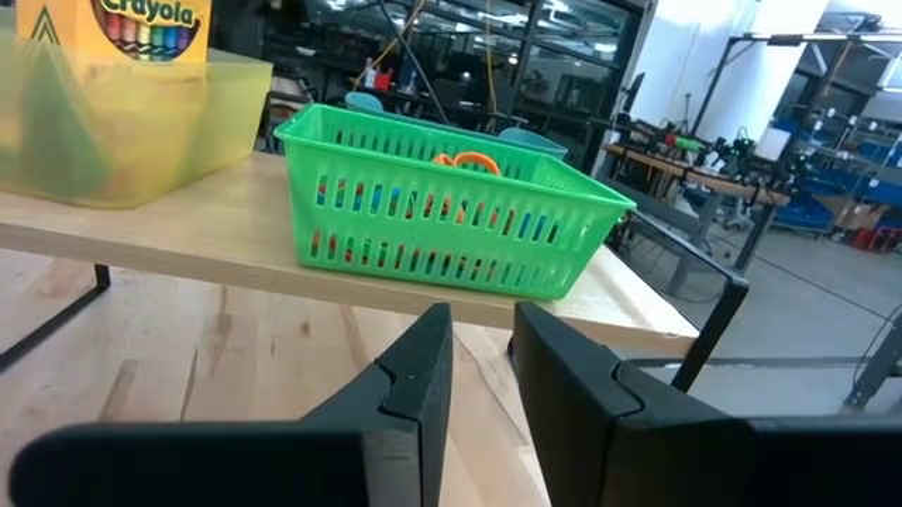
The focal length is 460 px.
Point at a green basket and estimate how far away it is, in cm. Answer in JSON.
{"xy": [402, 217], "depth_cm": 19.1}
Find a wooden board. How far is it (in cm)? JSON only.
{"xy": [207, 234], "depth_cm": 21.4}
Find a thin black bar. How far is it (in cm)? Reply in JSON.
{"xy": [38, 335], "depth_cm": 32.6}
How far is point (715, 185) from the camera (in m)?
2.892
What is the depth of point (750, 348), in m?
2.648
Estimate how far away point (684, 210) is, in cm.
317.3
